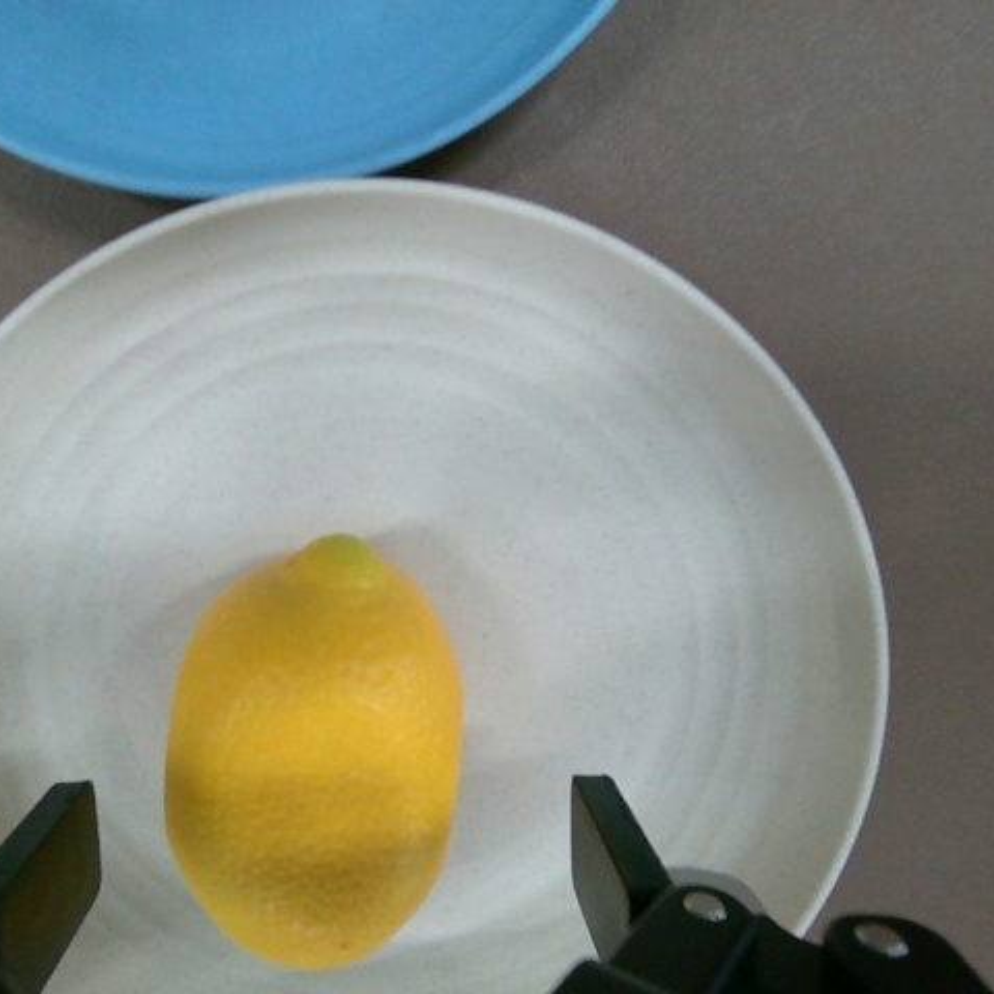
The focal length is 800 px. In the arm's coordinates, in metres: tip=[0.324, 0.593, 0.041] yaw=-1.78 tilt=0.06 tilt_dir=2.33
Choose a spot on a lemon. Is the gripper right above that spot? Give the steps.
Lemon: pixel (315, 756)
Where the gripper would land: (335, 791)
Gap right in the picture ~ -0.002 m
Gap up in the picture ~ 0.014 m
Picture right, in the arm's axes = (cos(yaw), sin(yaw)) = (cos(-1.78), sin(-1.78)) = (-0.208, -0.978)
Picture up, in the arm's axes = (-sin(yaw), cos(yaw)) = (0.978, -0.208)
Move = gap right * picture right + gap up * picture up = -0.002 * (-0.208, -0.978) + 0.014 * (0.978, -0.208) = (0.014, -0.001) m
Goal = tip + move = (0.324, 0.593) + (0.014, -0.001) = (0.338, 0.592) m
Length of the move = sqrt(0.014**2 + (-0.001)**2) = 0.014 m
Lined up (within 0.02 m)? 0.014 < 0.02, so yes
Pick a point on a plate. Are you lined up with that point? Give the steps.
Plate: pixel (614, 500)
Where the gripper would land: (335, 791)
Gap right in the picture ~ 0.060 m
Gap up in the picture ~ 0.056 m
Picture right, in the arm's axes = (cos(yaw), sin(yaw)) = (cos(-1.78), sin(-1.78)) = (-0.208, -0.978)
Picture up, in the arm's axes = (-sin(yaw), cos(yaw)) = (0.978, -0.208)
Move = gap right * picture right + gap up * picture up = 0.060 * (-0.208, -0.978) + 0.056 * (0.978, -0.208) = (0.042, -0.070) m
Goal = tip + move = (0.324, 0.593) + (0.042, -0.070) = (0.366, 0.523) m
Length of the move = sqrt(0.042**2 + (-0.070)**2) = 0.082 m
Lined up (within 0.02 m)? 0.082 >= 0.02, so no
